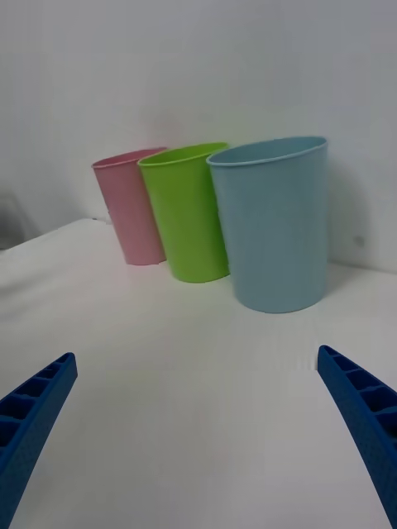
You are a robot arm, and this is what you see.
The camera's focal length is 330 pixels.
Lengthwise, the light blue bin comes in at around 0.266m.
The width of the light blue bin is 0.140m.
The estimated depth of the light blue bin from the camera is 0.405m.
